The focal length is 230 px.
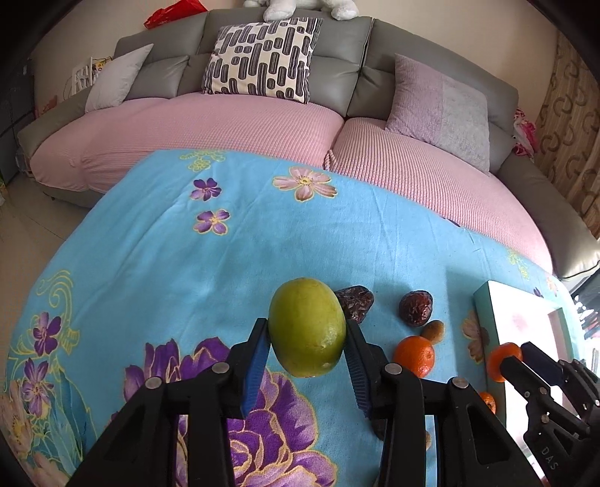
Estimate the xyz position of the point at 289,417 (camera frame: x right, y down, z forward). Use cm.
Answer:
(-1.0, 10.7, 13.6)

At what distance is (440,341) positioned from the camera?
19.3 centimetres

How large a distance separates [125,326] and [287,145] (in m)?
0.403

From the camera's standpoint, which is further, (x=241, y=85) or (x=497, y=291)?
(x=241, y=85)

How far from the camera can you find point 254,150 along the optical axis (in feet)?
1.247

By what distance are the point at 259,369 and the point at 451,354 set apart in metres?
0.200

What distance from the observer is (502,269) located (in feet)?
0.916

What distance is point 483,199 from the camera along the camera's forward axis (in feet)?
1.361

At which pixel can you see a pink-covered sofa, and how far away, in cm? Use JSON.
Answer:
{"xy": [225, 127], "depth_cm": 40.7}

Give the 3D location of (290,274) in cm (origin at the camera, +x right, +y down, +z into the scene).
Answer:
(-1.3, 0.9, 21.3)

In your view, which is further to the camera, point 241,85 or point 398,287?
point 241,85

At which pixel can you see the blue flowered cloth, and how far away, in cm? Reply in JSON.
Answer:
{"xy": [188, 270], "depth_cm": 19.4}

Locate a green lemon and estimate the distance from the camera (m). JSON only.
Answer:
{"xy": [306, 332], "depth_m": 0.094}

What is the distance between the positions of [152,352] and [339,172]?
399 mm

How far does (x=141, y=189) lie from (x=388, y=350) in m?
0.351

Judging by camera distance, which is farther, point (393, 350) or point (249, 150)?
point (249, 150)

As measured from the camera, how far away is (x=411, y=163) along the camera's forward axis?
433mm

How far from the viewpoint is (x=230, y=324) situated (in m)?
0.173

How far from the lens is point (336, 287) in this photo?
214 mm

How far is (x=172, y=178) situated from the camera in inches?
10.49
